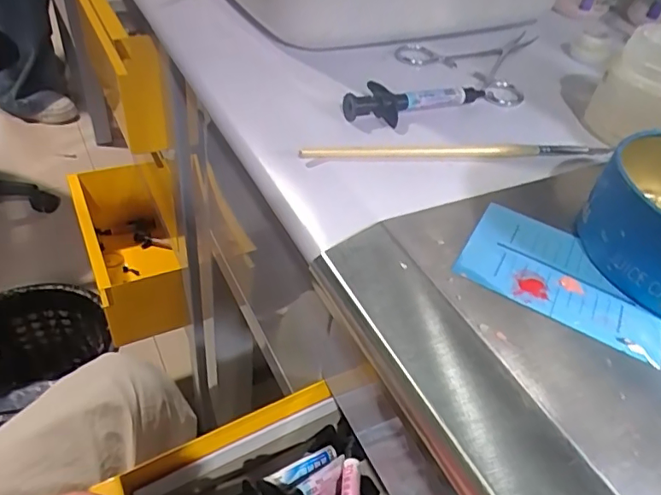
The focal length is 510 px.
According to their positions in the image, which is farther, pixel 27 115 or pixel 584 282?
pixel 27 115

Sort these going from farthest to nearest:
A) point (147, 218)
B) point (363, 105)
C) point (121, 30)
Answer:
point (147, 218), point (121, 30), point (363, 105)

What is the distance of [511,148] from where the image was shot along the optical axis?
28.2 cm

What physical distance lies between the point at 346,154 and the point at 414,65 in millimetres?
149

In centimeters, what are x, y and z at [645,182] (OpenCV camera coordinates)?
(16.4, -3.4, 26.6)

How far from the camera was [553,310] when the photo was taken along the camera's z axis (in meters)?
0.201

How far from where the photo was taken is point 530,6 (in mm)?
430

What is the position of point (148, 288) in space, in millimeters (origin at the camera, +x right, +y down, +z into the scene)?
(-245, 56, 684)

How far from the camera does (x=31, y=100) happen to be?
1.550 metres

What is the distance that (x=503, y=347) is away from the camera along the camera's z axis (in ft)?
0.601

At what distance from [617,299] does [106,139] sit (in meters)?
1.718

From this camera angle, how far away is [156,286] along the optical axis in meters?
0.680

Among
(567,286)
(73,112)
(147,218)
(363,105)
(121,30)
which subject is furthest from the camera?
(73,112)

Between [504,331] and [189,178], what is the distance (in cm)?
61.5

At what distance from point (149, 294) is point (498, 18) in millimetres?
533

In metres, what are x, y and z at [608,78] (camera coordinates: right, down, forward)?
(0.167, -0.101, 0.306)

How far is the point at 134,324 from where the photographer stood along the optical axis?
2.384ft

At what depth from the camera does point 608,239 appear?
21.2 centimetres

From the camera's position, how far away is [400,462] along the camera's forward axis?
305 mm

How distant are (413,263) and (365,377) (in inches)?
5.31

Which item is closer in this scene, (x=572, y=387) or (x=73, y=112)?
(x=572, y=387)

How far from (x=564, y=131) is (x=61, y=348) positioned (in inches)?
37.57

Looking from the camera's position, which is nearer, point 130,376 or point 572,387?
point 572,387
